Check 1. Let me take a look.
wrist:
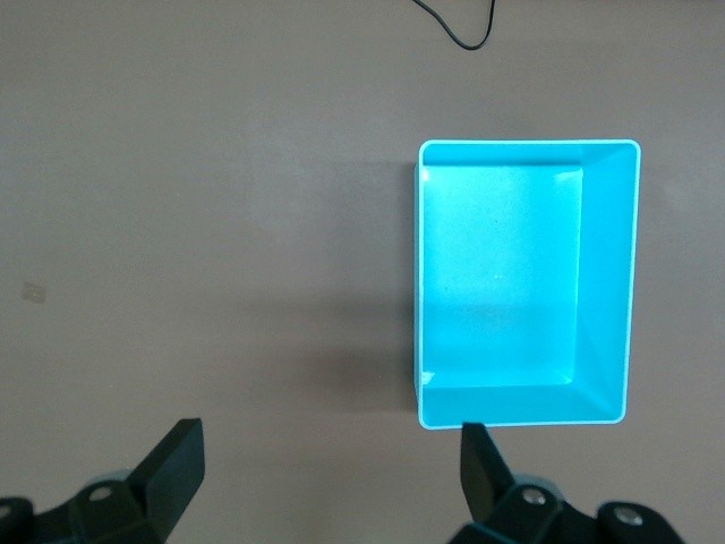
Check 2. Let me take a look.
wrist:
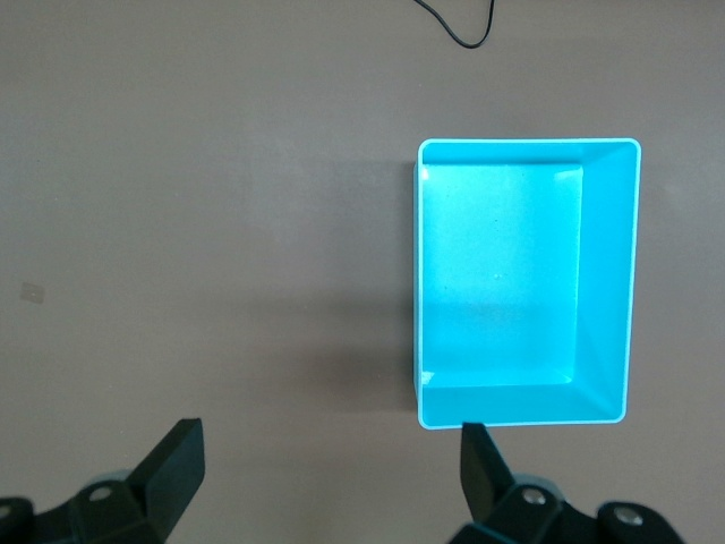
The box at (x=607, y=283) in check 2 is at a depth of 52.4 cm.
